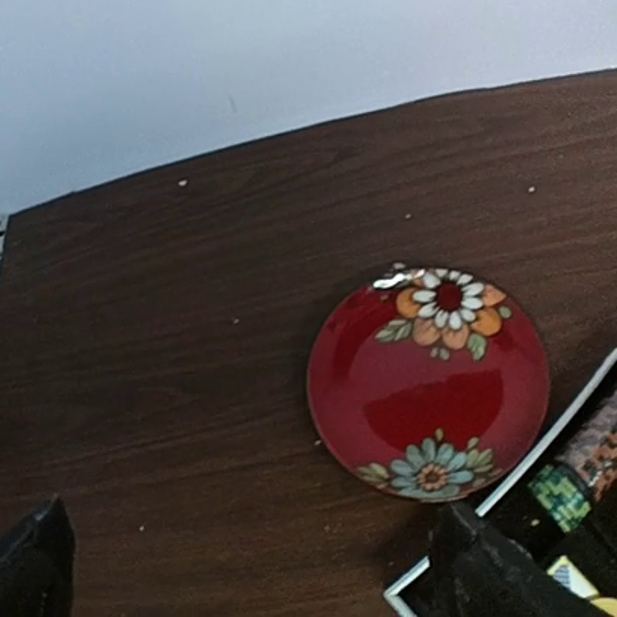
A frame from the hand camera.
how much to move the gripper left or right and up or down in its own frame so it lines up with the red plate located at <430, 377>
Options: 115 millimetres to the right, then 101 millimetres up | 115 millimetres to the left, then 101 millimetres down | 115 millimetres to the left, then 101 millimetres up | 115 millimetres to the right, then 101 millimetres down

115 millimetres to the right, then 101 millimetres down

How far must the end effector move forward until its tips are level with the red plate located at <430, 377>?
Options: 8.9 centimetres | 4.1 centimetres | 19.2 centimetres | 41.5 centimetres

19.2 centimetres

